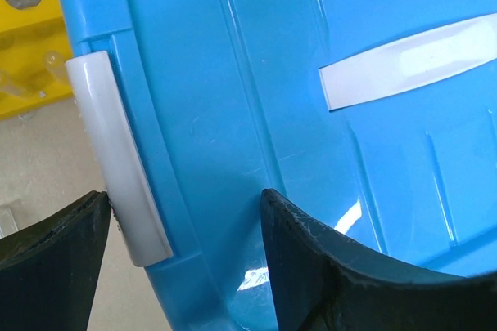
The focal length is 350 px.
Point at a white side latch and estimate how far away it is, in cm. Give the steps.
Position in the image: (89, 69)
Endpoints: (84, 55), (152, 263)
Apparent size = √((152 − 84)² + (263 − 55)²) = 219 px
Actual size ≈ 7.9 cm
Distance from the camera = focal length × actual size / apparent size = 350 × 7.9 / 219 = 12.6 cm
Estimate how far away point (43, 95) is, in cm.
27.8
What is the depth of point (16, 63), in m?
0.27
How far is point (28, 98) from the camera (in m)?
0.28
